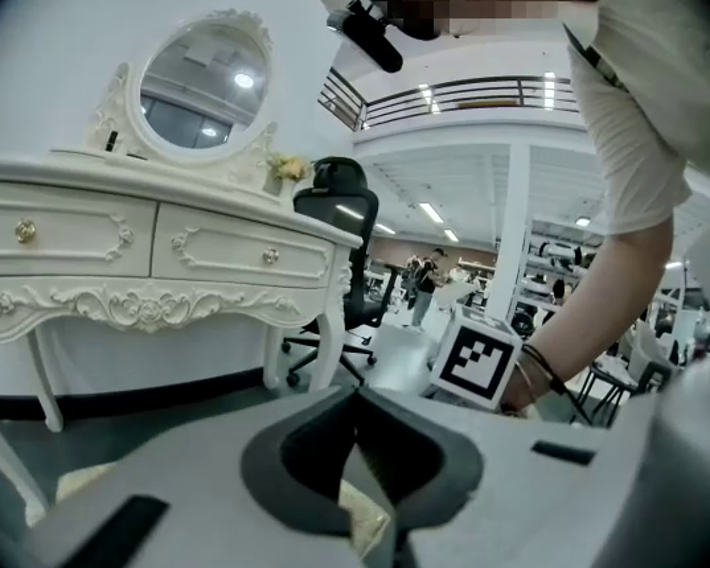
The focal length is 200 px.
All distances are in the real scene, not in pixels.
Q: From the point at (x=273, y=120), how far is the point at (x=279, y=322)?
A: 78.5 centimeters
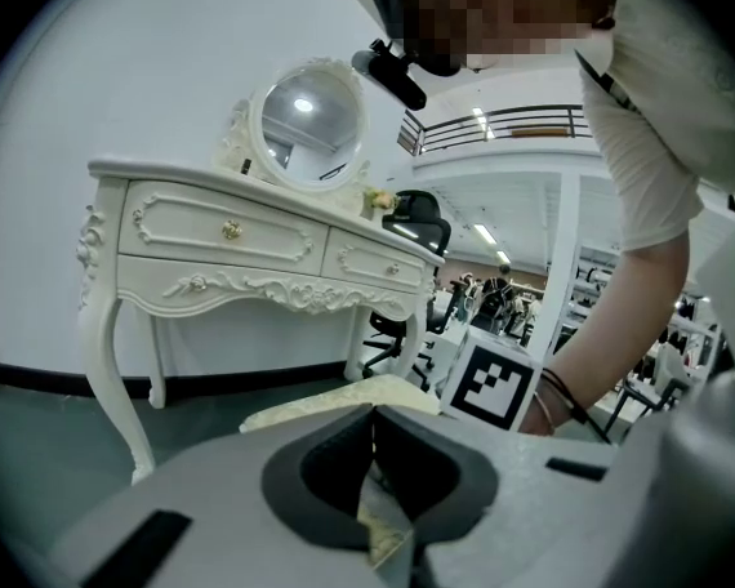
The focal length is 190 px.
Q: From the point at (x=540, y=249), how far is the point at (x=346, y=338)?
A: 558.0 centimeters
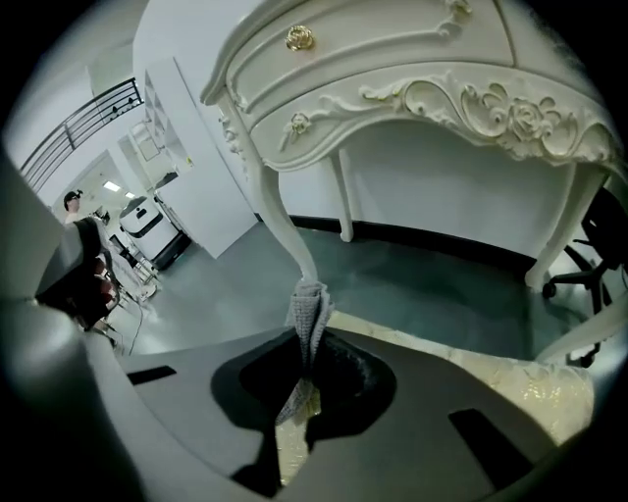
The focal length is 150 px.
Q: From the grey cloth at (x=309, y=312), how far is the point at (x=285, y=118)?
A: 24.0 centimeters
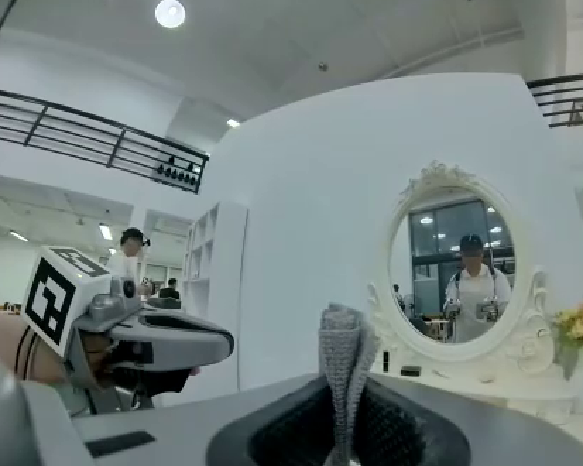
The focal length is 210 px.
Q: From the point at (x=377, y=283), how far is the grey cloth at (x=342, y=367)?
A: 75.3 centimeters
